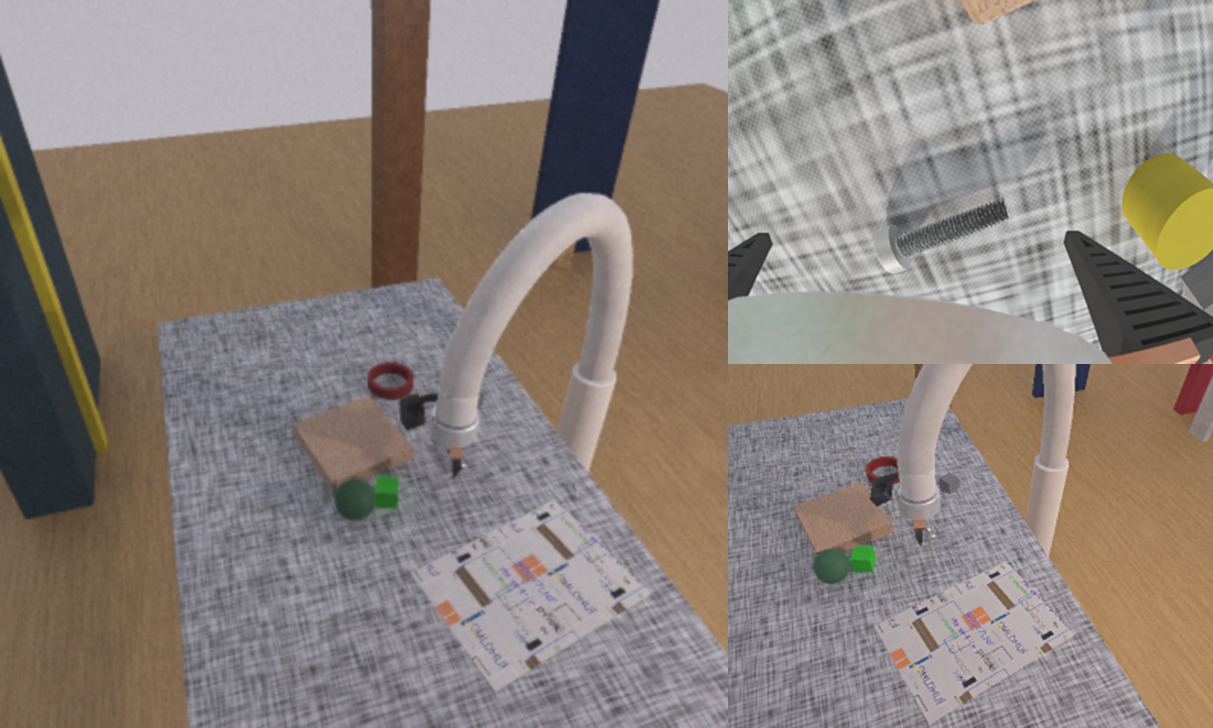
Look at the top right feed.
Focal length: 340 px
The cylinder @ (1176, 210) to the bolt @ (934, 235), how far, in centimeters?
9.0

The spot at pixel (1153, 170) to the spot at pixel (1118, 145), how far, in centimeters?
1.9

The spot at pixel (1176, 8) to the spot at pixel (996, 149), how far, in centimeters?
9.3

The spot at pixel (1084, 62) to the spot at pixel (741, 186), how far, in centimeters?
14.8

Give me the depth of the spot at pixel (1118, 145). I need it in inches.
5.0

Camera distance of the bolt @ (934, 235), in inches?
4.9

